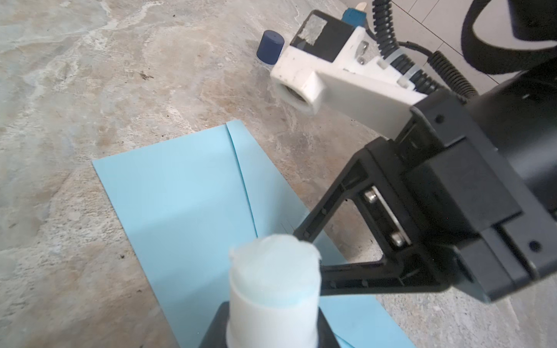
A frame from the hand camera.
the depth at the uncapped glue stick at (274, 302) in millimetres? Reply in plain English.
Depth: 59 millimeters.

distance from camera to the spot at pixel (55, 298) in millimetres? Reply in plain English.
Looks like 106 millimeters.

Find the distance between the spot at pixel (391, 221) and the uncapped glue stick at (274, 302). Measure in millimetres. Reply in plain English.
Estimated: 86 millimeters.

